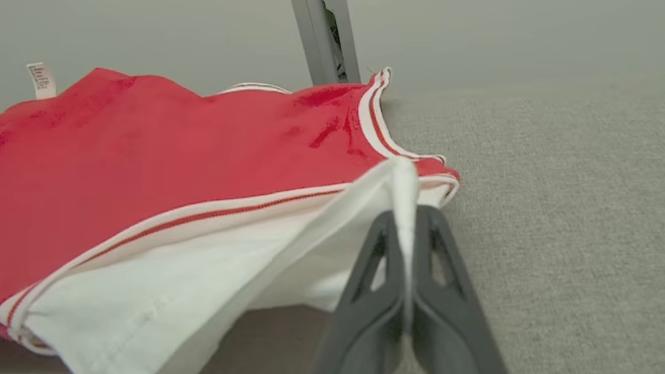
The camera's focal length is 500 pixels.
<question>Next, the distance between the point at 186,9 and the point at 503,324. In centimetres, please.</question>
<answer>~59.1 centimetres</answer>
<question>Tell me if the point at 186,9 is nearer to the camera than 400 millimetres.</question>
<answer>No</answer>
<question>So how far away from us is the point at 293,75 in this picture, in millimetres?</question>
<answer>~683 millimetres</answer>
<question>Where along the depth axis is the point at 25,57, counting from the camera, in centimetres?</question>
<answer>~70.8 centimetres</answer>
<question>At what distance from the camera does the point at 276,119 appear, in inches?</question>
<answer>~12.4 inches</answer>
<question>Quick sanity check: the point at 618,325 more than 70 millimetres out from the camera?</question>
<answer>Yes</answer>
